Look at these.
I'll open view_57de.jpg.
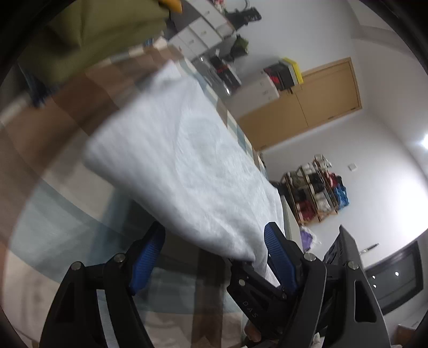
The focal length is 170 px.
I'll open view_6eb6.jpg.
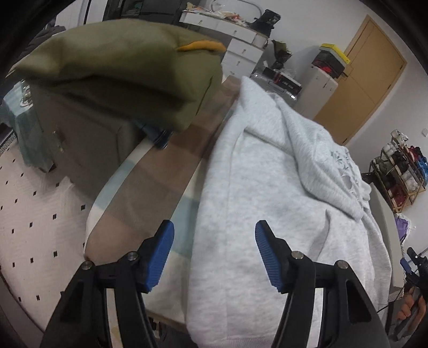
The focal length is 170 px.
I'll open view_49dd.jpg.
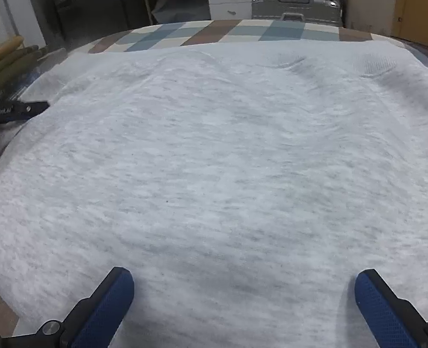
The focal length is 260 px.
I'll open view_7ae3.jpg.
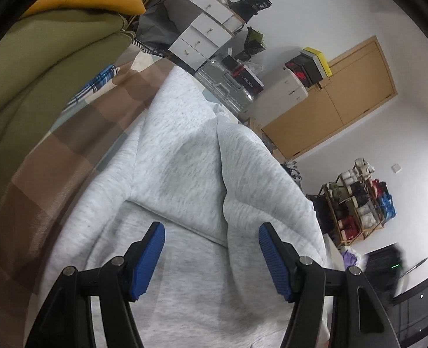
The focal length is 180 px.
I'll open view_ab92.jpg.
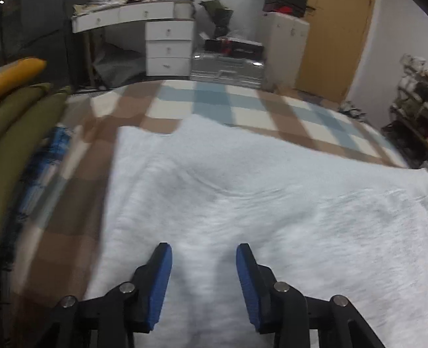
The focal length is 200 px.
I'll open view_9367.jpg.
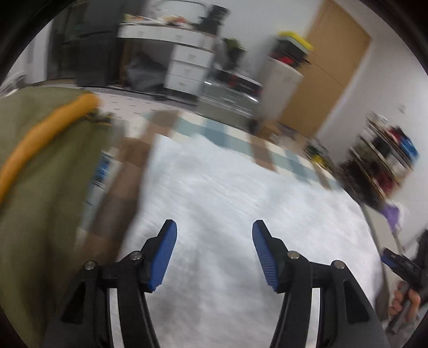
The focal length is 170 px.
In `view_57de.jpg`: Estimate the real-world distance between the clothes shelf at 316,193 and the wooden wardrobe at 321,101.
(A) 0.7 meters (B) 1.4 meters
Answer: (B)
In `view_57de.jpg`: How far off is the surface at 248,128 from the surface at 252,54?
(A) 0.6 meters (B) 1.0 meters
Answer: (B)
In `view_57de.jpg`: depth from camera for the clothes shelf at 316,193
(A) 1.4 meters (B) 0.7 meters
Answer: (A)
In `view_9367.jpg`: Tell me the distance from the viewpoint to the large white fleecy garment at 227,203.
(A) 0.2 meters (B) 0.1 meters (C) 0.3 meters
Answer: (A)
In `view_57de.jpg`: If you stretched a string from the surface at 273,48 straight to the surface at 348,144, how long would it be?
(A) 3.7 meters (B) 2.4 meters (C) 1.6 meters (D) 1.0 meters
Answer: (C)
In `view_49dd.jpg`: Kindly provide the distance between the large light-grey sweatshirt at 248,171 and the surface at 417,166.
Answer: 0.1 meters
